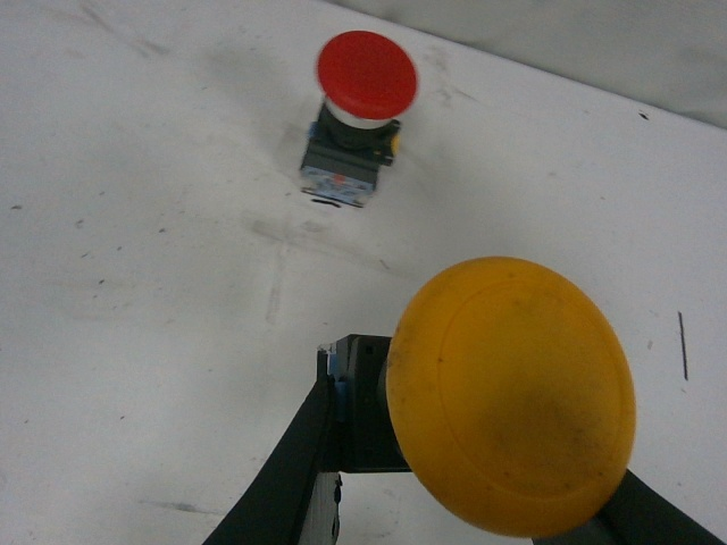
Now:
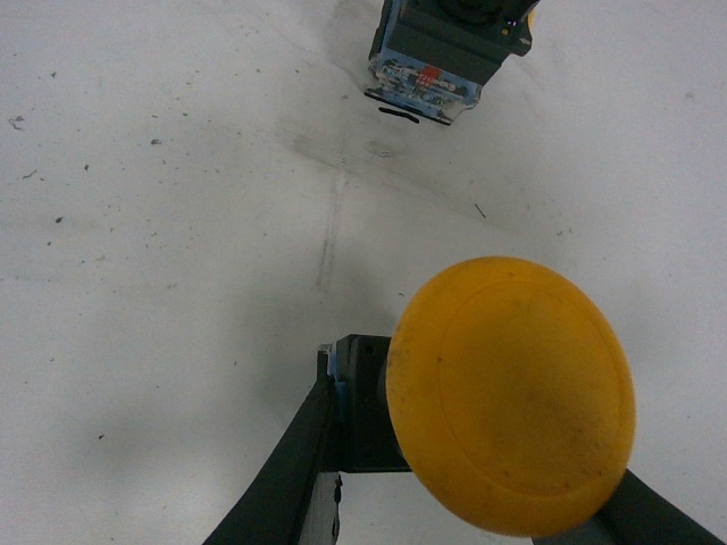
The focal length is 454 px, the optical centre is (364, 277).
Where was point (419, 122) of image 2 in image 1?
[340, 206]
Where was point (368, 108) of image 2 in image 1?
[304, 200]
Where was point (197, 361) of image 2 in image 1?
[185, 370]
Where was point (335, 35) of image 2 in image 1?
[282, 154]
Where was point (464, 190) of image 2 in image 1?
[372, 251]
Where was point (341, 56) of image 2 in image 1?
[286, 167]
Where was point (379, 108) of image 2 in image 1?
[312, 199]
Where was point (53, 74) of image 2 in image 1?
[102, 193]
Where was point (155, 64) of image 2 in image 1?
[163, 181]
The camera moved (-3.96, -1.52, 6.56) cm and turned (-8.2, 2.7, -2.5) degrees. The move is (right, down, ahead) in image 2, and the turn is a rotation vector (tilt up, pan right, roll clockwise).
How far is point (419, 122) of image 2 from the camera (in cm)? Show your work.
Same point in image 1: (340, 206)
Lens distortion: small
With the camera's turn undone = (340, 206) rotated by (8.2, -2.7, 2.5) degrees = (322, 136)
Parallax in x = 322 − 419 = -97 px
Pixels from centre = 322 − 364 = -42 px
Depth = (focal length × move right − pixels from centre × move ahead) / parallax = (454 × (-3.96) − (-42) × 6.56) / (-97) = (-1797.84 − (-275.52)) / (-97) = -1522.32 / (-97) = 15.7 cm
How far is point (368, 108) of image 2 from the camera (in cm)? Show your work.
Same point in image 1: (304, 200)
Lens distortion: small
With the camera's turn undone = (304, 200) rotated by (8.2, -2.7, 2.5) degrees = (285, 127)
Parallax in x = 285 − 368 = -83 px
Pixels from centre = 285 − 364 = -79 px
Depth = (focal length × move right − pixels from centre × move ahead) / parallax = (454 × (-3.96) − (-79) × 6.56) / (-83) = (-1797.84 − (-518.24)) / (-83) = -1279.6 / (-83) = 15.4 cm
